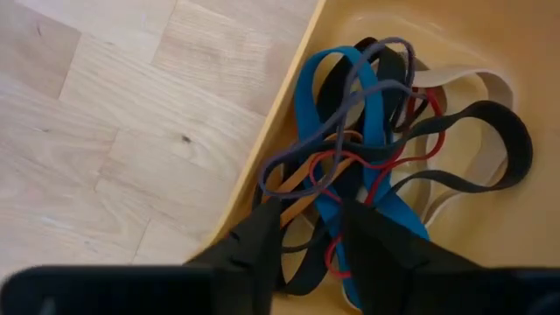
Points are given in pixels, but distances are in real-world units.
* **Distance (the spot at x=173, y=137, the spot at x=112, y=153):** 4.3 cm
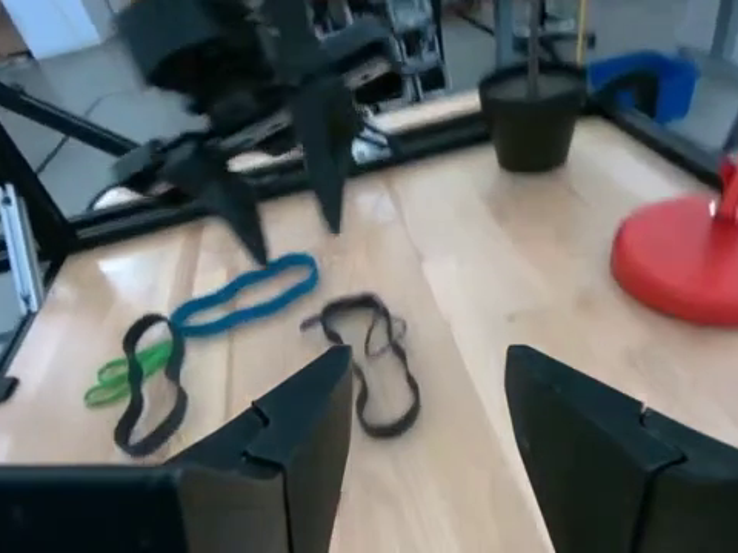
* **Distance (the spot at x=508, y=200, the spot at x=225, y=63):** 35.3 cm
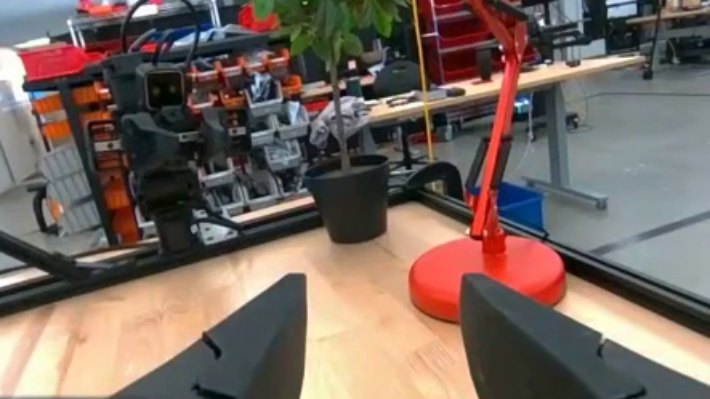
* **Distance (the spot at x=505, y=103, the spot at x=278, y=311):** 49.7 cm
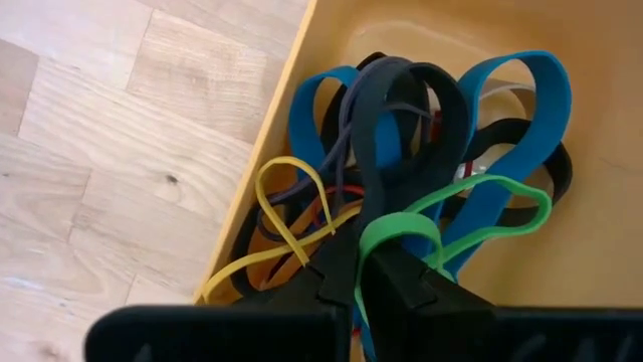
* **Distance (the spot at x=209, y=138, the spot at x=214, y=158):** 1.1 cm
